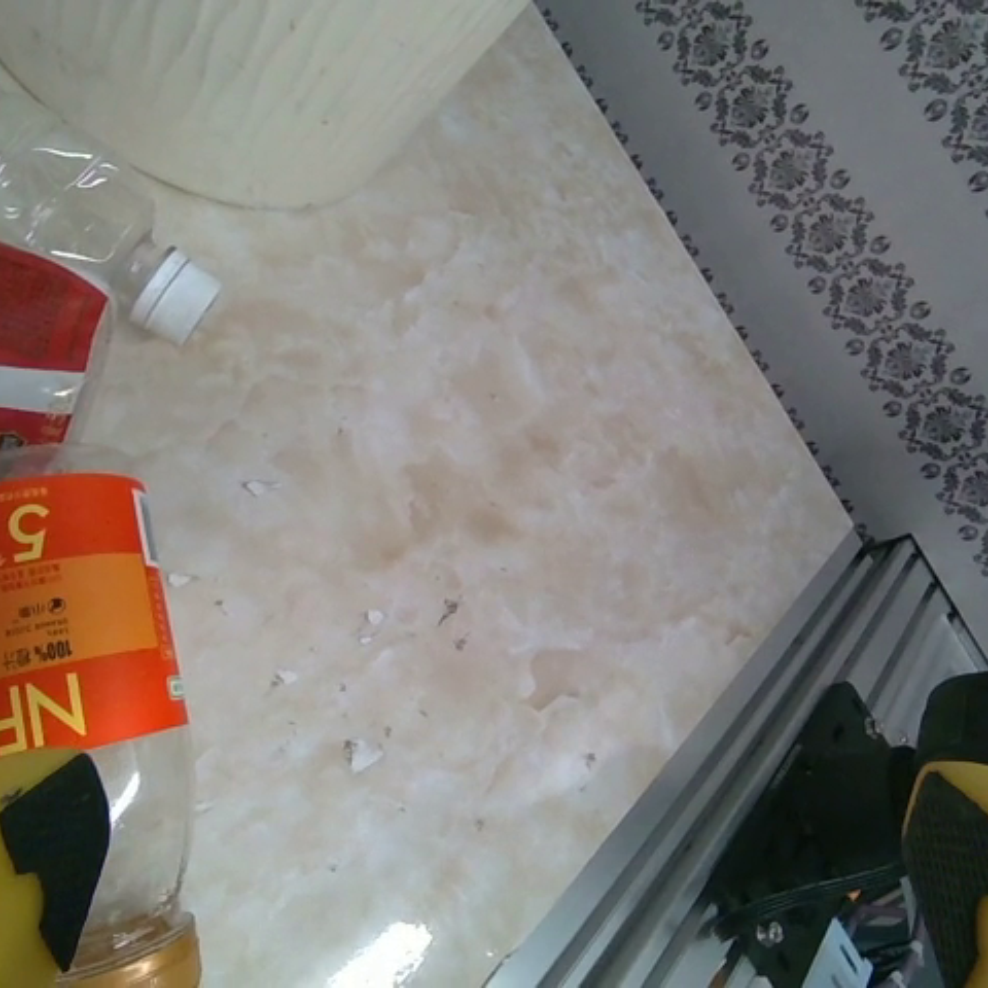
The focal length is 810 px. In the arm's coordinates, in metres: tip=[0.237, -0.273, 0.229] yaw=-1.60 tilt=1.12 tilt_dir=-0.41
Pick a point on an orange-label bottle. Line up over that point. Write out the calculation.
Orange-label bottle: at (52, 591)
Going straight down, the gripper lands at: (64, 901)
Gap right in the picture ≈ -0.035 m
Gap up in the picture ≈ 0.069 m
Picture right, in the arm's axes = (cos(yaw), sin(yaw)) = (cos(-1.60), sin(-1.60)) = (-0.029, -1.000)
Picture up, in the arm's axes = (-sin(yaw), cos(yaw)) = (1.000, -0.029)
Move = gap right * picture right + gap up * picture up = -0.035 * (-0.029, -1.000) + 0.069 * (1.000, -0.029) = (0.070, 0.033) m
Goal = tip + move = (0.237, -0.273) + (0.070, 0.033) = (0.307, -0.240) m
Length of the move = sqrt(0.070^2 + 0.033^2) = 0.077 m
Lined up already (within 0.02 m)? 0.077 >= 0.02, so no
